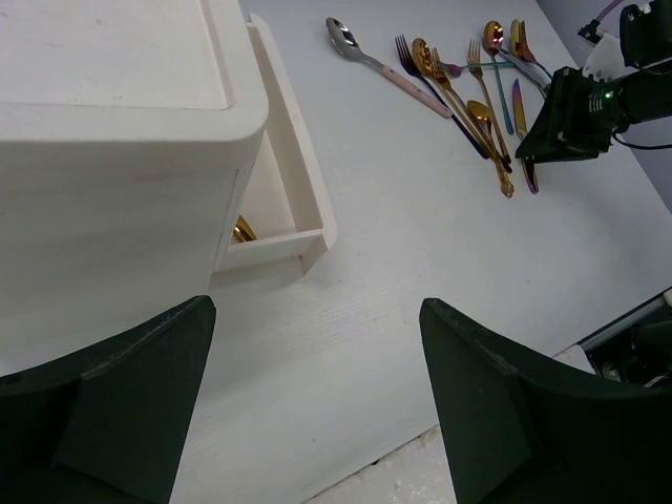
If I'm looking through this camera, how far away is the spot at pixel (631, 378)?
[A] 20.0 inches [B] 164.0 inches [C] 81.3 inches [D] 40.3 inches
A
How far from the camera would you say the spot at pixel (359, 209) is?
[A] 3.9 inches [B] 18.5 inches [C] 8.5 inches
B
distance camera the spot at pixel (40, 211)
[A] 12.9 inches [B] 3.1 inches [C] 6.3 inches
C
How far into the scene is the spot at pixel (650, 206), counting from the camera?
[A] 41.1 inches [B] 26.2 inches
B
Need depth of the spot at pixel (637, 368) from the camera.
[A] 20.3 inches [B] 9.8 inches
A
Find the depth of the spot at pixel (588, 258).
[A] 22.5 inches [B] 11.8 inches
A
